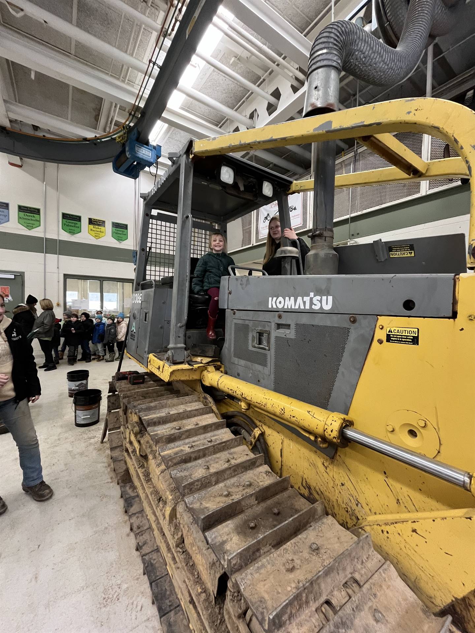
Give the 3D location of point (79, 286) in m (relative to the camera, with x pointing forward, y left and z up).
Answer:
(10.06, 5.57, 1.07)

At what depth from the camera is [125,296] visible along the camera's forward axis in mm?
10891

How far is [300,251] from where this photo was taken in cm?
296

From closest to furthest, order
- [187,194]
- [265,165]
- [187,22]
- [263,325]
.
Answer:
[263,325] → [187,194] → [187,22] → [265,165]

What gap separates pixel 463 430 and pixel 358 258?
1.39 metres

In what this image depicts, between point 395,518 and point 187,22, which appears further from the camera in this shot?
point 187,22

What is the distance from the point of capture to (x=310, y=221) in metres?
7.20

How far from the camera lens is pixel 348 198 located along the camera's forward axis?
6.43 m

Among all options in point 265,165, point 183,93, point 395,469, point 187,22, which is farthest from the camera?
point 265,165

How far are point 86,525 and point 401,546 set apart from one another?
239 centimetres

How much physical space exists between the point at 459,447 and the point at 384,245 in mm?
1403

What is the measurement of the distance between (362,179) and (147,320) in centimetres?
243

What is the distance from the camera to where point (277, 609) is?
34.8 inches

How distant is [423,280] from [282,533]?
121 centimetres

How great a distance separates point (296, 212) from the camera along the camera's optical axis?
7.67m

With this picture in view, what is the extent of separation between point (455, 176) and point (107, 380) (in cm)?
726

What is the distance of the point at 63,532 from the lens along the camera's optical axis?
7.50 feet

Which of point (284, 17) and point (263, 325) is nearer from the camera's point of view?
point (263, 325)

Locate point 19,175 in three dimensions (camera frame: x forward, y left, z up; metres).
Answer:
(9.12, 6.94, 4.49)

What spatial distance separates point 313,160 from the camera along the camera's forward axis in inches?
87.0

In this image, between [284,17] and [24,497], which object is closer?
[24,497]

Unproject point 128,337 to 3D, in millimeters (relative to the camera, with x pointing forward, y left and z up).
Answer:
(3770, 1437, -272)

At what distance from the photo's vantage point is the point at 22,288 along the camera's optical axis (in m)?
9.06
